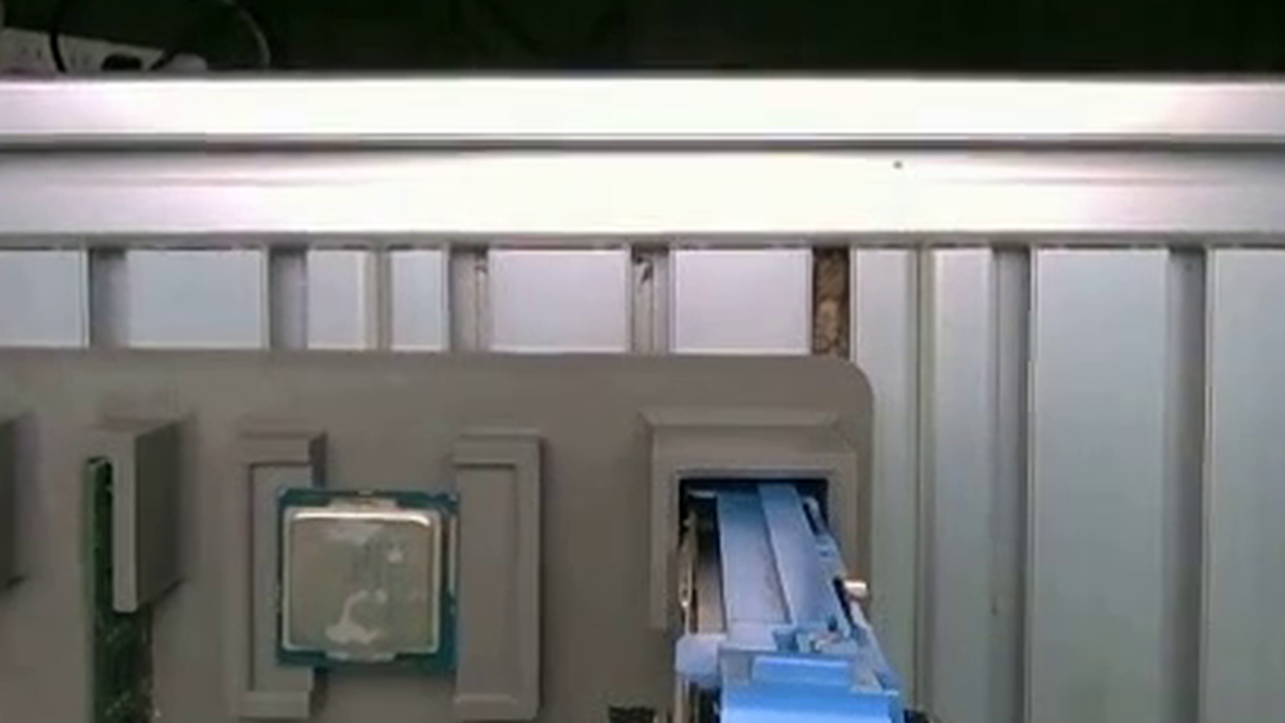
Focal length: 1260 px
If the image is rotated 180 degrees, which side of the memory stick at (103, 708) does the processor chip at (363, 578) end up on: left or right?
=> Left
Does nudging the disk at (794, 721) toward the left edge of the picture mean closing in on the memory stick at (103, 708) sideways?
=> Yes
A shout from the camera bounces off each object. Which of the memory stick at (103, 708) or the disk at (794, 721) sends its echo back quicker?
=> The disk
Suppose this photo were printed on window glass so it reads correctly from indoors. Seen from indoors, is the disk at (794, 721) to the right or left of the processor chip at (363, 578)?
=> Right
